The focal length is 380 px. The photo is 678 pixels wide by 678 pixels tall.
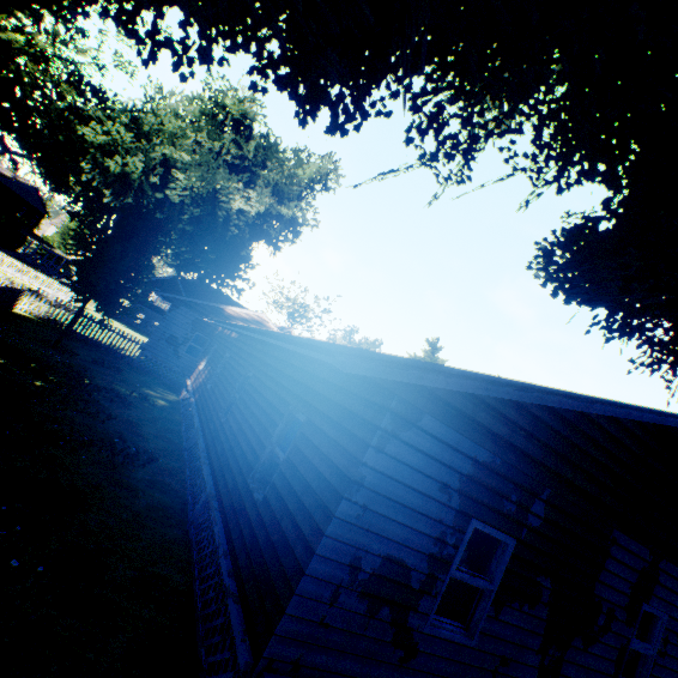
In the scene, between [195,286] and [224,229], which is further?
[195,286]

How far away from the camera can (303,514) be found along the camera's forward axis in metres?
5.25

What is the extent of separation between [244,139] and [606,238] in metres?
36.4

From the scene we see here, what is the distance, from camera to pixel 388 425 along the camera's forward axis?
4.90 m

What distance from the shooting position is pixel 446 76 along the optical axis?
831cm

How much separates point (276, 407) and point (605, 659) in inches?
300

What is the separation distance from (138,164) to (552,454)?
38.3 m

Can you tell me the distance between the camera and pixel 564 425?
6222mm

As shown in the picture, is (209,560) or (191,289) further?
(191,289)

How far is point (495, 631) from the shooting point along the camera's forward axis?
5.89 metres

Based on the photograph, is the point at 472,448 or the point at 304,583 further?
the point at 472,448

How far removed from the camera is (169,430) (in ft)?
49.6

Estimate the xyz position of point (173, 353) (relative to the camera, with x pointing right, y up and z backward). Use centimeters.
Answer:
(-1028, -87, -2422)

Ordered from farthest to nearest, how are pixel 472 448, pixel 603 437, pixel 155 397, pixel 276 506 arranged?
pixel 155 397
pixel 603 437
pixel 276 506
pixel 472 448

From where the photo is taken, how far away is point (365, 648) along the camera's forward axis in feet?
16.4

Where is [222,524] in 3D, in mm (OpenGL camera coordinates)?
(-2161, -3419, -7357)

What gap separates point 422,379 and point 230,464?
5956 millimetres

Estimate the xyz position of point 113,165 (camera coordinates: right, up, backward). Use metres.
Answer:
(-19.01, 14.65, -32.30)

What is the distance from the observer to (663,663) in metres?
7.83

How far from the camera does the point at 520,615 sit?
6.08 m

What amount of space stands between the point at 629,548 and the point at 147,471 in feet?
36.5

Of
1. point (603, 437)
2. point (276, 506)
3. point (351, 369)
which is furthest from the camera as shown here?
point (603, 437)

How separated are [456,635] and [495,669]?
107cm
